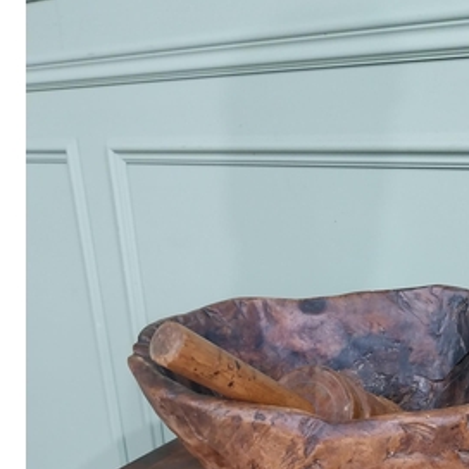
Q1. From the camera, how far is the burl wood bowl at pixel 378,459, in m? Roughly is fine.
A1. Depth: 0.91 m.

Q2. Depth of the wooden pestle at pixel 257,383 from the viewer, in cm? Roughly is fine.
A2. That's 100 cm.

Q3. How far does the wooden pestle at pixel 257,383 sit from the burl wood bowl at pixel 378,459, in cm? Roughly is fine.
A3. About 15 cm.

